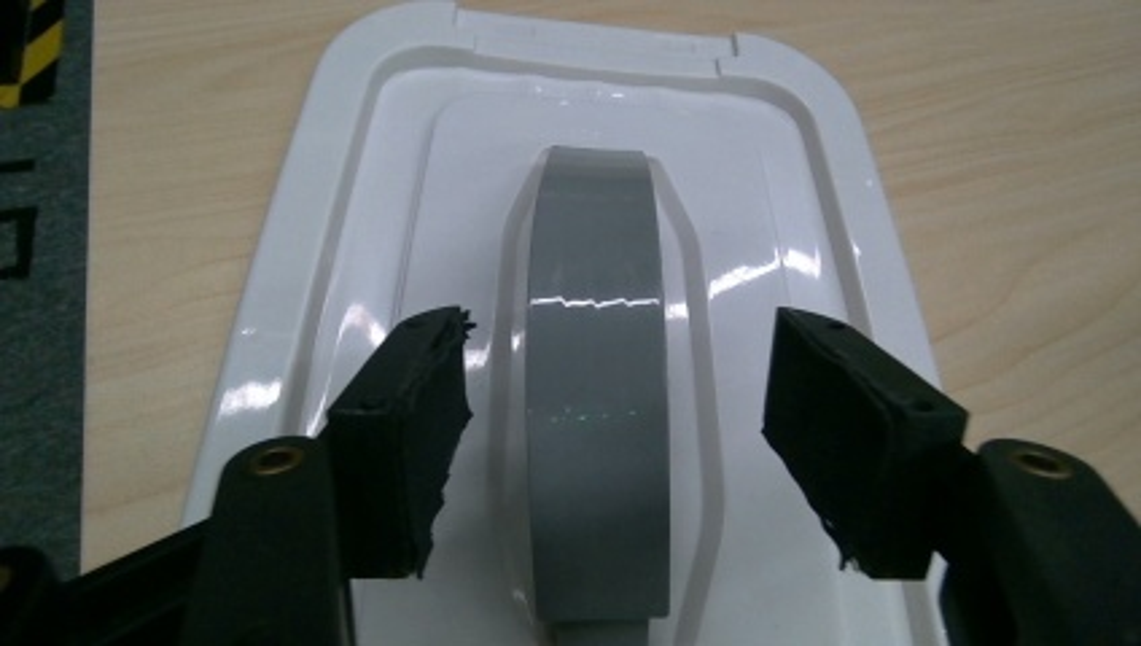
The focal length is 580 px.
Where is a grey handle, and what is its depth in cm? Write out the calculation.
Position in the image: (593, 391)
Opposite edges: (526, 388), (666, 388)
Apparent size = 666 - 526 = 140 px
True size ~ 2.3 cm
Depth = focal length * true size / apparent size = 580 * 2.3 / 140 = 9.5 cm
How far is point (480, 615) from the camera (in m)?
0.114
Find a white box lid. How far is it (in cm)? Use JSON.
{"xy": [405, 243], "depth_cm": 15.4}
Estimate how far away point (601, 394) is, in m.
0.096
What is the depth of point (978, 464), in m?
0.065
